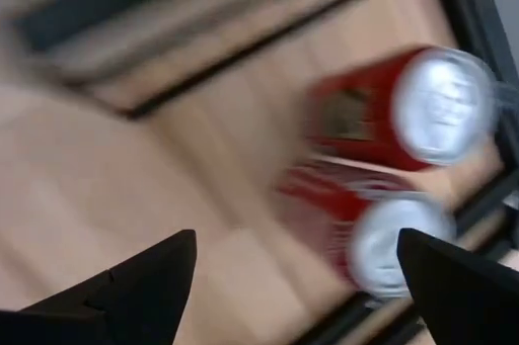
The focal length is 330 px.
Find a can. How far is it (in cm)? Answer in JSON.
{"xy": [401, 112], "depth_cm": 15.5}
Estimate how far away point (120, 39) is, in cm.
22.2
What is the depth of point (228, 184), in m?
0.258
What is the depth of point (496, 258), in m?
0.336
